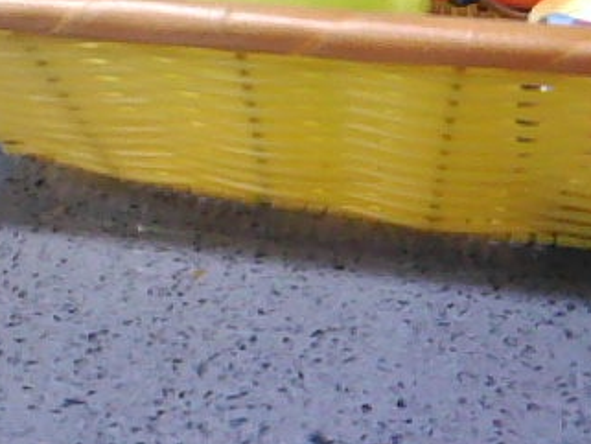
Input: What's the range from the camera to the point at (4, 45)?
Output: Around 19.7 centimetres.
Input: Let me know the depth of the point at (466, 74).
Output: Around 17.8 centimetres.
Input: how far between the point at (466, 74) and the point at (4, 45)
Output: Around 9.7 centimetres.
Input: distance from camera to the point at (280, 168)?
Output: Around 22.1 centimetres.
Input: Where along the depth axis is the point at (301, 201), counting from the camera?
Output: Around 23.4 centimetres.
